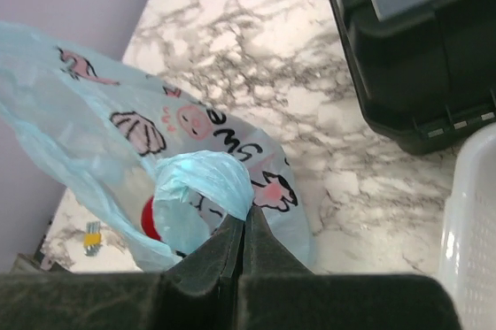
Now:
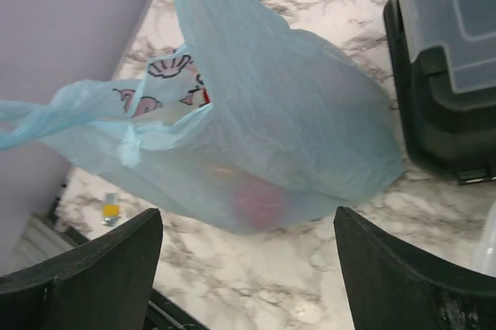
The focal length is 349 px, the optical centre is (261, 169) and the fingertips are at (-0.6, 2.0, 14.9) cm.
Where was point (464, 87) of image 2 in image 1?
[388, 12]
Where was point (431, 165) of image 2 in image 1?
[391, 128]
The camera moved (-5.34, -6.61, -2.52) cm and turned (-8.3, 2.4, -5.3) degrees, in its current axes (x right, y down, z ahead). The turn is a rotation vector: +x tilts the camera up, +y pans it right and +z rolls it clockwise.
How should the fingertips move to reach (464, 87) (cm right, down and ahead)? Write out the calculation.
Match in image 1: (388, 12)
Lens distortion: small
With the camera's turn undone = (388, 12) rotated by (8.3, -2.4, 5.3) degrees = (398, -37)
Parallax in y = -37 − 87 = -124 px
Pixels from centre = -37 − 169 = -206 px
Depth = (focal length × move down − pixels from centre × move ahead) ÷ parallax = (349 × (-6.61) − (-206) × (-2.52)) ÷ (-124) = (-2306.89 − 519.12) ÷ (-124) = -2826.01 ÷ (-124) = 22.8 cm
Right of the camera ≈ 13.4 cm
Down from the camera ≈ -5.5 cm
From the fingertips = (right, down, depth) − fingertips = (13.4, -5.5, 22.8) − (-0.6, 2.0, 14.9) = (14.0, -7.5, 7.9) cm
Would closing now pinch that exact spot? no
